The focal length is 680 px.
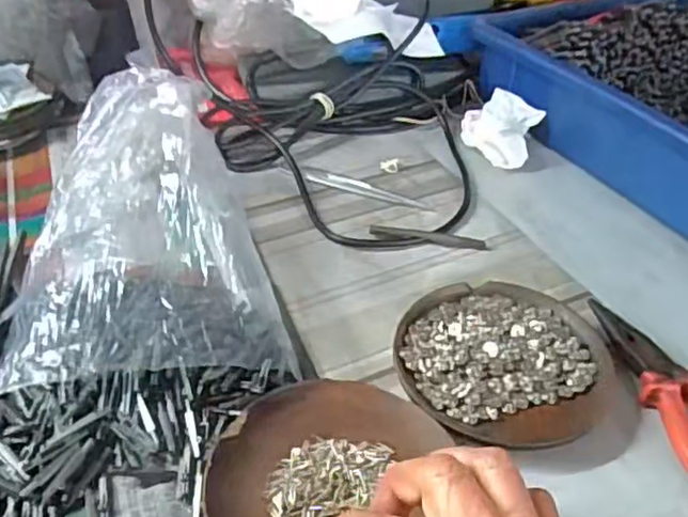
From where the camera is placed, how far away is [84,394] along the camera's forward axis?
333 mm

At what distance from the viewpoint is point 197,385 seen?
0.342 meters

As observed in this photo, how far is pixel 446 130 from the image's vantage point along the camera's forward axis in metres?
0.583

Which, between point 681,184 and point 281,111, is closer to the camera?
point 681,184

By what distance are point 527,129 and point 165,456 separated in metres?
0.396

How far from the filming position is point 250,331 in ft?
1.270

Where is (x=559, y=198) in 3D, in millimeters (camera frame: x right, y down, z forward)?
(166, -46, 523)

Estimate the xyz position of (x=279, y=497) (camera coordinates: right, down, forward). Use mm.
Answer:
(-29, 106, 300)

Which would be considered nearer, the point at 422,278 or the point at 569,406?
the point at 569,406

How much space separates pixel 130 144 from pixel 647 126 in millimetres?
354

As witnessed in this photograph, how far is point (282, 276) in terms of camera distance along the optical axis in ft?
1.436

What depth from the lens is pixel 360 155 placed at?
0.553m

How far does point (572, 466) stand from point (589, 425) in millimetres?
26

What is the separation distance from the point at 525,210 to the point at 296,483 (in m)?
0.287

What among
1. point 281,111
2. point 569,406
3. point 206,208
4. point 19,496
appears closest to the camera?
point 19,496

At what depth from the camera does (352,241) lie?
0.466 m

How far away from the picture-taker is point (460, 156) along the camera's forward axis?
0.556 m

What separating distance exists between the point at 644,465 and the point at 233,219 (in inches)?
10.69

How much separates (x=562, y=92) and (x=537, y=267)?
0.564 feet

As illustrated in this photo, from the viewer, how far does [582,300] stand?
419 mm

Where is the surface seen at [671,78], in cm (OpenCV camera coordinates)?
(28.1, -15.5, 58.3)

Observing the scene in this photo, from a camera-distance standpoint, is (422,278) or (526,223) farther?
(526,223)

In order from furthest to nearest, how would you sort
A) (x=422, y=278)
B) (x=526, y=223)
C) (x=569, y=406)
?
(x=526, y=223) → (x=422, y=278) → (x=569, y=406)
